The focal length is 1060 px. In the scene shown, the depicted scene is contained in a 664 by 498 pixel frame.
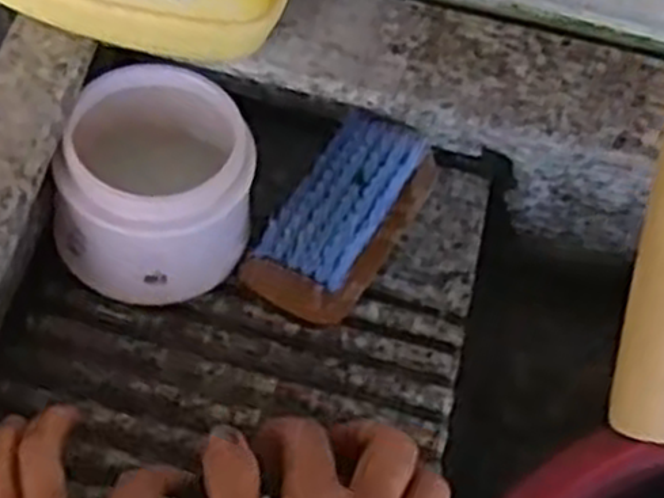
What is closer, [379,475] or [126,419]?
[379,475]

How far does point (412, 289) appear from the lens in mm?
555

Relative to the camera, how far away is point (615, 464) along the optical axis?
52.9 cm

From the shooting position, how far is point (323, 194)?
536 mm

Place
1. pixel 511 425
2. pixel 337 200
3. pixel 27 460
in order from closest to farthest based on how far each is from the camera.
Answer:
pixel 27 460 → pixel 337 200 → pixel 511 425

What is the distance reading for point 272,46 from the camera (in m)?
0.49

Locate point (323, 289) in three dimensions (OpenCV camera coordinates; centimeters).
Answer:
(-0.4, 2.0, 52.1)

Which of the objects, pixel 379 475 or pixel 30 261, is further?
pixel 30 261

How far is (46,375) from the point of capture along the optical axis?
49.9cm

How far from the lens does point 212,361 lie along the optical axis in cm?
51.6

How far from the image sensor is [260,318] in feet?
1.75

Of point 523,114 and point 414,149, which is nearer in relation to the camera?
point 523,114

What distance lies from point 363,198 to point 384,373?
88mm

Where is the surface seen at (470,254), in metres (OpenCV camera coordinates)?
(0.073, 0.003, 0.573)

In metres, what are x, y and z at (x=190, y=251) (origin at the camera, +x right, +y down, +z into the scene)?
(-0.067, 0.001, 0.500)

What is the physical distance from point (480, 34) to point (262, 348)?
0.18 metres

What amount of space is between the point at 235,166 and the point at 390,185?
9.5 cm

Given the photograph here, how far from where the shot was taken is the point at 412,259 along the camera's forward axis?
1.849 ft

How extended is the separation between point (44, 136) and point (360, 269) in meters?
0.17

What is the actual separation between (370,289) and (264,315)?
57mm

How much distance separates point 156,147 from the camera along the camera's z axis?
0.54 meters

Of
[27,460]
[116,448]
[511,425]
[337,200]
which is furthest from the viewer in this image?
[511,425]

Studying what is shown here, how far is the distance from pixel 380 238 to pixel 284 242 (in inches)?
2.20
